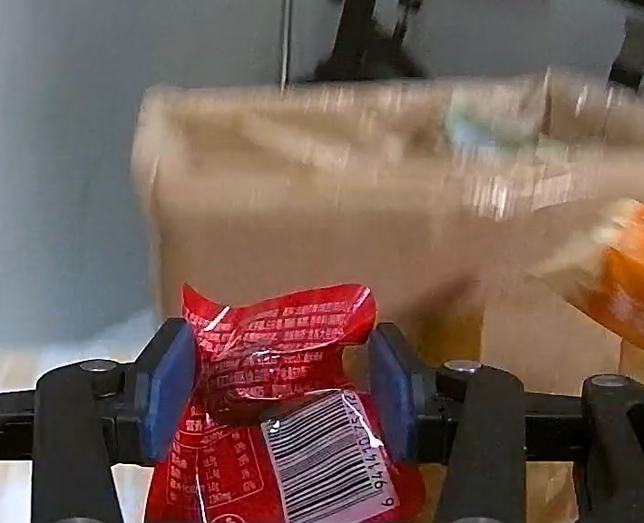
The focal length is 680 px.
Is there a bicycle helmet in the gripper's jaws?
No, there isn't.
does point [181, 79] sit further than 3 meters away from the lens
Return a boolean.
False
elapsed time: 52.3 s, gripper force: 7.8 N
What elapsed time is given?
The elapsed time given is 52.3 s.
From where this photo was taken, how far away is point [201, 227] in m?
0.228 meters or so.
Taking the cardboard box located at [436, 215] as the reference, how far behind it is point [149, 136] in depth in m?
The gap is 0.042 meters.
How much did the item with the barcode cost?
The photo can't tell me that.
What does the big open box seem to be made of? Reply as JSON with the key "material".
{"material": "cardboard"}
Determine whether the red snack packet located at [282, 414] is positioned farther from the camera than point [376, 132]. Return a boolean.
False
